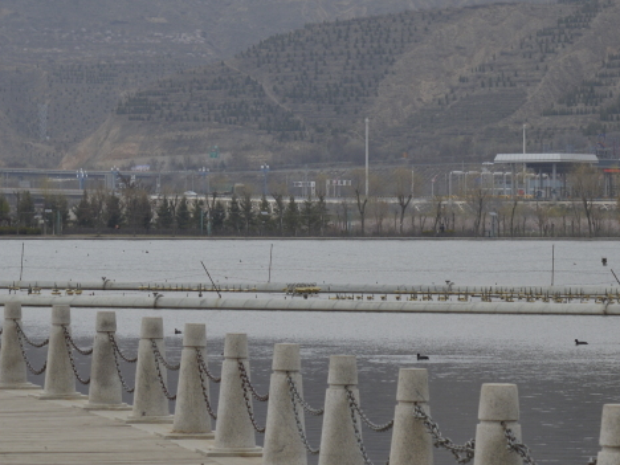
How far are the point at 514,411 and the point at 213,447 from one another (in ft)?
25.4

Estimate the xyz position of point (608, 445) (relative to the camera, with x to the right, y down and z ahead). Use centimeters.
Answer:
(212, 151, 1319)

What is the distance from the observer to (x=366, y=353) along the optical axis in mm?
75710

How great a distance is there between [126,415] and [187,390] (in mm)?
2804

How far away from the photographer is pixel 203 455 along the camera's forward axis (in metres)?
21.6

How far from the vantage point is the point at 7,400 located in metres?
27.7

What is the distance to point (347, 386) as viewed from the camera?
59.5ft

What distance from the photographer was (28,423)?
2444 cm

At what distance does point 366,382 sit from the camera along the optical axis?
57.7 meters

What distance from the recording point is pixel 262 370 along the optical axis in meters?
62.4

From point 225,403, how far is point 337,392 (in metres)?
4.03

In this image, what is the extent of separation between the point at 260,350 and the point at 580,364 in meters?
14.8

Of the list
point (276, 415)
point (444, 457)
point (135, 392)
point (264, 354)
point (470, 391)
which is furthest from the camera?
point (264, 354)

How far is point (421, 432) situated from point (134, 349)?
59.2 m

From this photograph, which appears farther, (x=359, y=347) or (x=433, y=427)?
(x=359, y=347)

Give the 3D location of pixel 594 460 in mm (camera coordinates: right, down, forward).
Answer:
(2112, 1693, 13842)

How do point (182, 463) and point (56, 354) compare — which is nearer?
point (182, 463)

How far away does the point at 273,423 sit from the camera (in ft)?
65.9

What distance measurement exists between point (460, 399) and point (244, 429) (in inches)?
1205

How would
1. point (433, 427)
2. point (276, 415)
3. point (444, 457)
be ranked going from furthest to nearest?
1. point (444, 457)
2. point (276, 415)
3. point (433, 427)

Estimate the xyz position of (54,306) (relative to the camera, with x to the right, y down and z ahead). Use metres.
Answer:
(-4.02, 1.17, 29.52)

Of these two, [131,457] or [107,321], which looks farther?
[107,321]

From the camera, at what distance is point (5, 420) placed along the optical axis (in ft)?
81.4
